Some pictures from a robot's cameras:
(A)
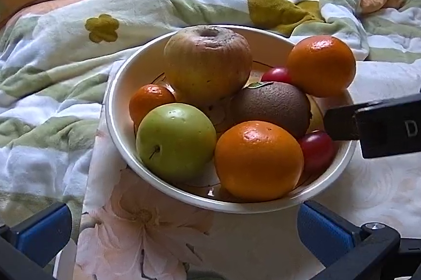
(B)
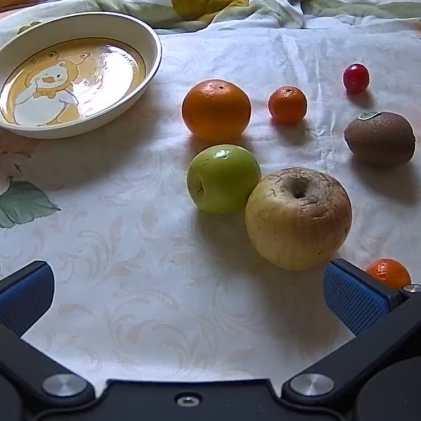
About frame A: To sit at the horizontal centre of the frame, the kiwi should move left.
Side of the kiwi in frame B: right.
